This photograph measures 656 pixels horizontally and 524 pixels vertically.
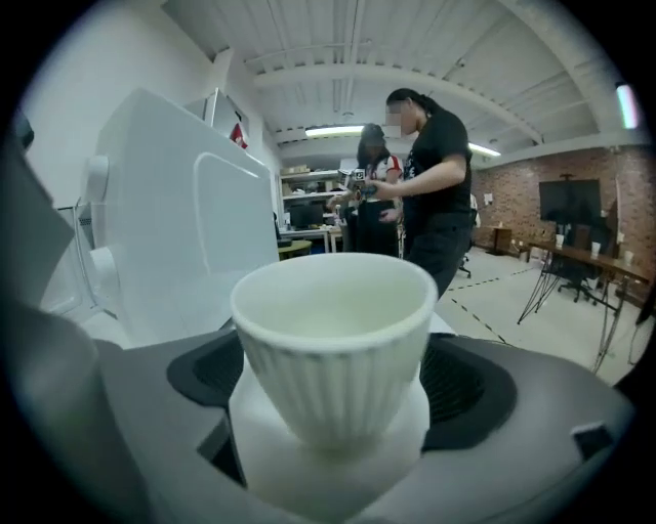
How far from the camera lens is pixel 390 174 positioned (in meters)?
1.001

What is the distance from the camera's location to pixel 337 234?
202.7 centimetres

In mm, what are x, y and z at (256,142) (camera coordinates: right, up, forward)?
(-926, 1518, 1570)

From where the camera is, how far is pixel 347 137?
3.000 meters

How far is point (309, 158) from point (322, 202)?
1.223 metres

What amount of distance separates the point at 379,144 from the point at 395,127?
9.284ft

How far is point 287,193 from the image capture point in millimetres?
2943

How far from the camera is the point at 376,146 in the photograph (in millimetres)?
953

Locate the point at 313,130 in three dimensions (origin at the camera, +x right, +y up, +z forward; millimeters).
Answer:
(-279, 2224, 2140)

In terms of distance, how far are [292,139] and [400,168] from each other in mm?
2996

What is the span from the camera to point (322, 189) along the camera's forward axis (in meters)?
3.241

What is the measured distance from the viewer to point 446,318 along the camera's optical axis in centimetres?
133.3

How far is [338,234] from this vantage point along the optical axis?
6.648 ft

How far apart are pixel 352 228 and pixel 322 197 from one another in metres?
1.581

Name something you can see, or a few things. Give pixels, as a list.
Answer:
- cup (334, 337)

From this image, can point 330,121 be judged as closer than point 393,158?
No
